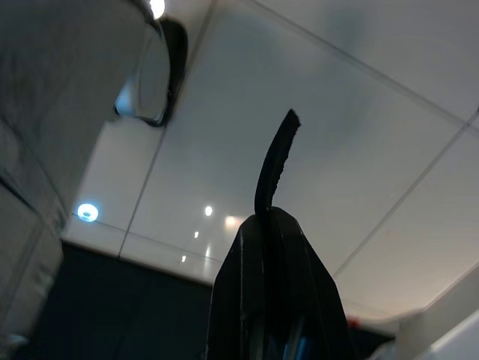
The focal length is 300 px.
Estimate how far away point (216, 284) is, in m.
0.075
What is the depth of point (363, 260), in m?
0.780
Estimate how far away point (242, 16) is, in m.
0.532
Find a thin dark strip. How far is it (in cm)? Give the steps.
Position in the image: (276, 161)
Opposite edges: (256, 214), (293, 110)
Apparent span = √((293 − 256)² + (214 − 110)²) = 110 px
Physical span ≈ 3.8 cm
Distance = focal length × physical span / apparent span = 300 × 3.8 / 110 = 10.4 cm
